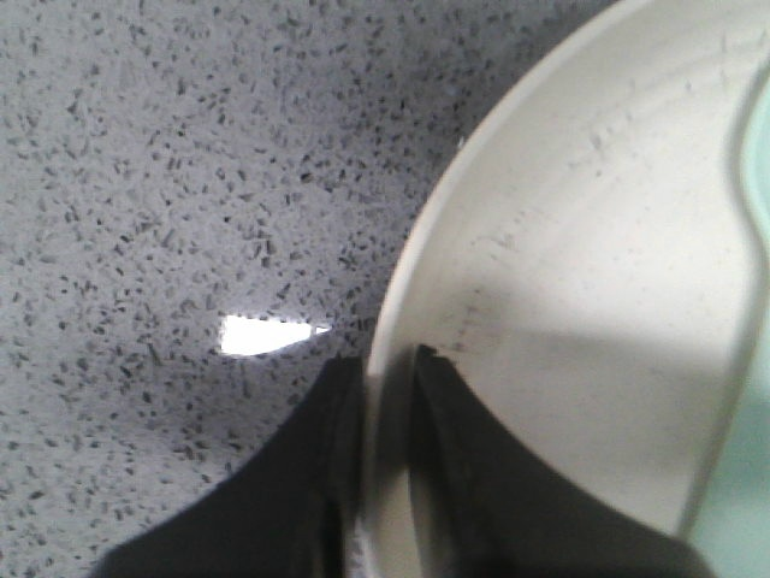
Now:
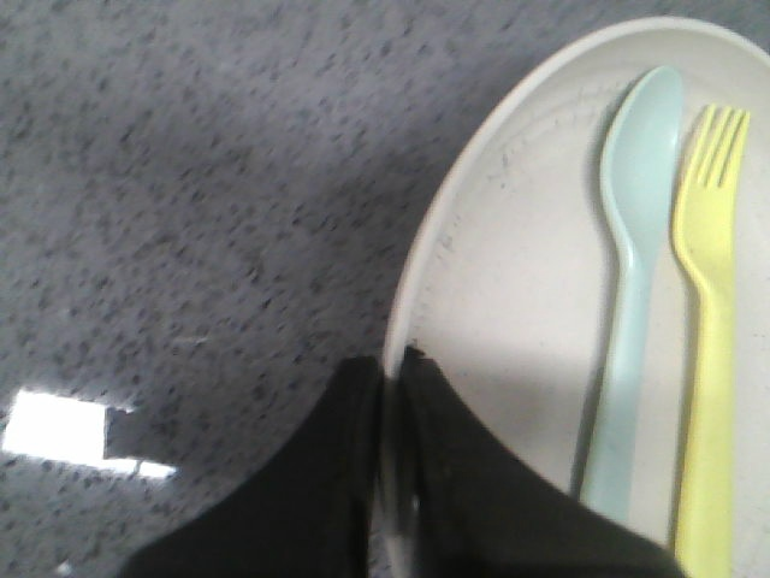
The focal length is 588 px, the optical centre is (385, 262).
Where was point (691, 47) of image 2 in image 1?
out of view
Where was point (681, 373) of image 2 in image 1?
out of view
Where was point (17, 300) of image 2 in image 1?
[0, 319]
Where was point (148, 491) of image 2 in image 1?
hidden
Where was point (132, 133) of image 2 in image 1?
[85, 91]
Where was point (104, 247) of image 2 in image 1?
[79, 244]
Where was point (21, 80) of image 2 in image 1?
out of view
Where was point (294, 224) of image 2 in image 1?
[303, 179]
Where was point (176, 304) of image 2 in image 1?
[172, 304]
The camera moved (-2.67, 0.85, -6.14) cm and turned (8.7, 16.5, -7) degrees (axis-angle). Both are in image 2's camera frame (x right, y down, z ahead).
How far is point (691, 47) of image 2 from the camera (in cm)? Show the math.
Same point in image 1: out of view, so can't triangulate
Depth by eye ~ 16.8 cm
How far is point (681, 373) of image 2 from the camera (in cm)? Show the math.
Same point in image 1: out of view, so can't triangulate
Depth by eye ~ 19.1 cm
